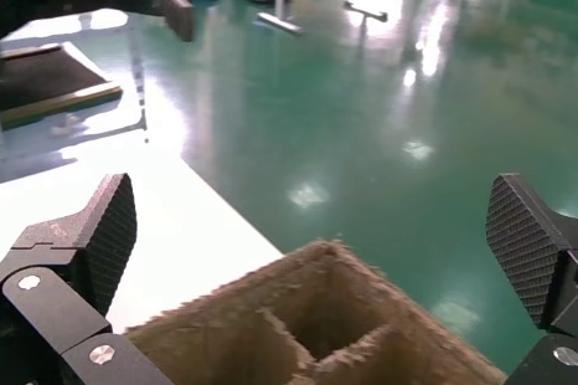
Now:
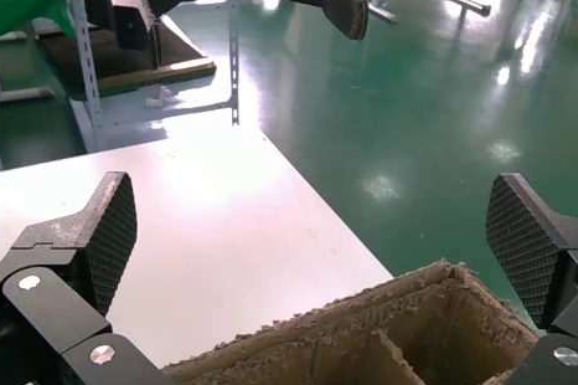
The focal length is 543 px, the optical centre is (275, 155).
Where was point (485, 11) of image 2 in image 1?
[384, 18]
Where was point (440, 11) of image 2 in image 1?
[343, 21]
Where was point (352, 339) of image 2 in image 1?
[241, 320]
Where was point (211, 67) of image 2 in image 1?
[117, 91]
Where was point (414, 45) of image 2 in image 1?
[322, 54]
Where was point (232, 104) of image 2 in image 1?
[142, 126]
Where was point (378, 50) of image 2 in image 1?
[288, 62]
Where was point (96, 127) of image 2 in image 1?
[0, 161]
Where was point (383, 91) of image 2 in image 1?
[295, 101]
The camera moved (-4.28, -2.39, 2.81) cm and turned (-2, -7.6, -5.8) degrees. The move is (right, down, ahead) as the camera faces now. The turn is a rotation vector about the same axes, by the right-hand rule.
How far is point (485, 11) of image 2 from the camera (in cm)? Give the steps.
In image 1: (384, 18)
Lens distortion: small
Corrected for the turn = (384, 18) rotated by (2, 7.6, 5.8) degrees = (478, 8)
Shift in x = 478 - 485 = -7 px, too small to triangulate
Depth ~ 394.0 cm
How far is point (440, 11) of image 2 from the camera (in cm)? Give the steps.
In image 1: (343, 21)
Lens distortion: small
Corrected for the turn = (343, 21) rotated by (2, 7.6, 5.8) degrees = (434, 8)
Shift in x = 434 - 440 = -6 px, too small to triangulate
Depth ~ 392.6 cm
